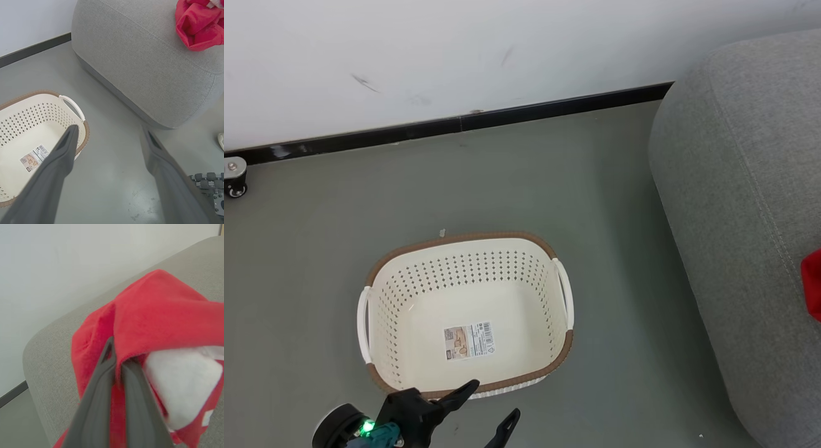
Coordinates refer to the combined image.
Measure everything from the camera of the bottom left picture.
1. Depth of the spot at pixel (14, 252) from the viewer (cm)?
around 47.6 centimetres
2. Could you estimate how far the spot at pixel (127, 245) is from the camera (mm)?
around 747 millimetres
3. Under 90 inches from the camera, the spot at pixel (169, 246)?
yes
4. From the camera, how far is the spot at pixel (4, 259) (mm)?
around 469 millimetres
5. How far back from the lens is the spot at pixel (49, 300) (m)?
around 0.638 metres
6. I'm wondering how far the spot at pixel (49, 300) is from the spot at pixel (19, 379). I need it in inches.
around 14.4 inches
